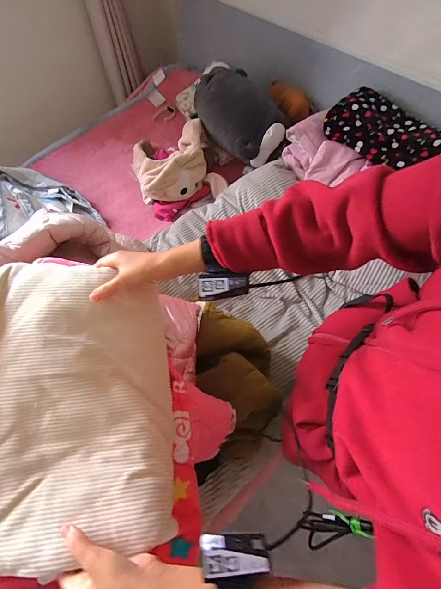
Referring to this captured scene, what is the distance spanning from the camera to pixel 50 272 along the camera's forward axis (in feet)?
1.466

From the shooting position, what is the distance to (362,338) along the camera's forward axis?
1.397 feet

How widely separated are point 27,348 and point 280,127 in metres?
0.978

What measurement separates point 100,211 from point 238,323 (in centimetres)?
77.1

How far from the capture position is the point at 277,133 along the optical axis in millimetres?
998

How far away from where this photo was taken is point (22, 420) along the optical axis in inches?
15.54

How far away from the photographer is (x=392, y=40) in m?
1.179

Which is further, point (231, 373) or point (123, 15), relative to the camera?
point (123, 15)

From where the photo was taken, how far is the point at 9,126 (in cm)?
147.8

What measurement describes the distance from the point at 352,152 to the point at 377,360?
32.61 inches

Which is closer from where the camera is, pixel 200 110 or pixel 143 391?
pixel 143 391

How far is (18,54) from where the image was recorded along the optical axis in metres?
1.237

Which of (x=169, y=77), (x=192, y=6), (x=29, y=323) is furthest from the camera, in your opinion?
(x=169, y=77)

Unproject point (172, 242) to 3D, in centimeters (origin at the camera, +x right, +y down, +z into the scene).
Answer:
(-16.0, -17.4, 97.3)

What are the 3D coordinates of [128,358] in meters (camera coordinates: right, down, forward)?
(-0.136, 0.094, 0.438)

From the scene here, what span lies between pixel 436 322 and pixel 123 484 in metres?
0.389

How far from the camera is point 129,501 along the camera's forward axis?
374 millimetres

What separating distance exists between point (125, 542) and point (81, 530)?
53 millimetres

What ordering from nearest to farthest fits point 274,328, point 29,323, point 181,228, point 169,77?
point 29,323 < point 274,328 < point 181,228 < point 169,77

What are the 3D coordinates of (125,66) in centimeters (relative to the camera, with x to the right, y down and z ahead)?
(-45.0, -107.9, 135.7)

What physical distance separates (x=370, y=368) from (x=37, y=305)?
437mm

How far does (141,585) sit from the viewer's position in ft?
1.001

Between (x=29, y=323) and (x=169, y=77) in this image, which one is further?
(x=169, y=77)
